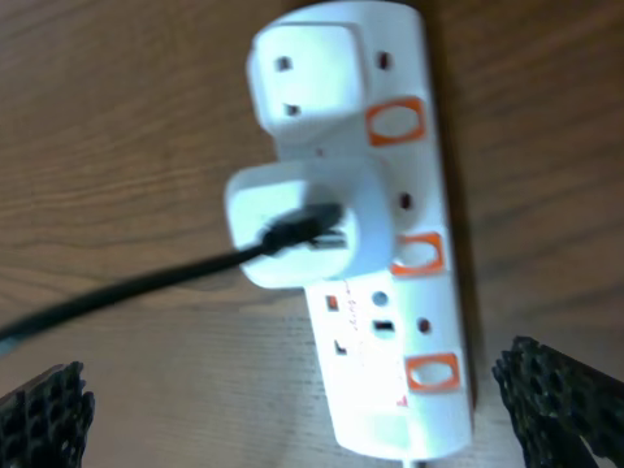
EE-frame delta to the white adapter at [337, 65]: 2 cm to the right; 6 cm up; 10 cm forward.
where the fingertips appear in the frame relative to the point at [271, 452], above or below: Above.
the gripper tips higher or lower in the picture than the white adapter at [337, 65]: Lower.
